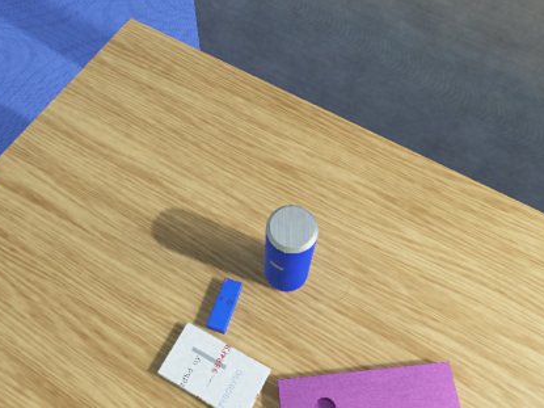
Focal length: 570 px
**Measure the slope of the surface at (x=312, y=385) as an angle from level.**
0 degrees

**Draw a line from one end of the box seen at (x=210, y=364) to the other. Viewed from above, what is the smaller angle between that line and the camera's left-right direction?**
28 degrees

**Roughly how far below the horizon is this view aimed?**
64 degrees

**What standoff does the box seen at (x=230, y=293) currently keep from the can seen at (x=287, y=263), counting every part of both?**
0.029 metres

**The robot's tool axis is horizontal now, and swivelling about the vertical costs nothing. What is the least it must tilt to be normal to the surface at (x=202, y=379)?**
90 degrees

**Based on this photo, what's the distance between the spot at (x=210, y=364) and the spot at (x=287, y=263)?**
0.147 metres

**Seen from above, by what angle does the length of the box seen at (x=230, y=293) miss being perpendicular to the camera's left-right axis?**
16 degrees

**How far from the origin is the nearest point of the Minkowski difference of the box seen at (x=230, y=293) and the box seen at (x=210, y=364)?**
0.006 metres

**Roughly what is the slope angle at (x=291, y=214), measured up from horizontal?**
1 degree

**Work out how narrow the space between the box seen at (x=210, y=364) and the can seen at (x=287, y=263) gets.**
0.084 metres

